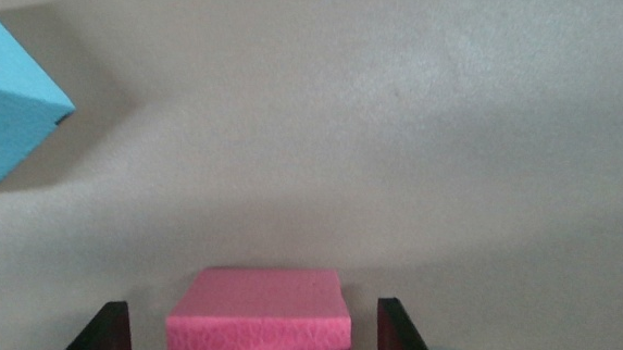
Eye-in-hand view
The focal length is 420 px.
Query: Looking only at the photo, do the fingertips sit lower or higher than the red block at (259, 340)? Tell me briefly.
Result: In the photo, the fingertips appear higher than the red block at (259, 340).
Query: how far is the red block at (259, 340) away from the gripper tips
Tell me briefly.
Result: Roughly 39 mm.
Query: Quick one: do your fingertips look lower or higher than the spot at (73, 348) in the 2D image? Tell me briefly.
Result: In the 2D image, the fingertips appear higher than the spot at (73, 348).
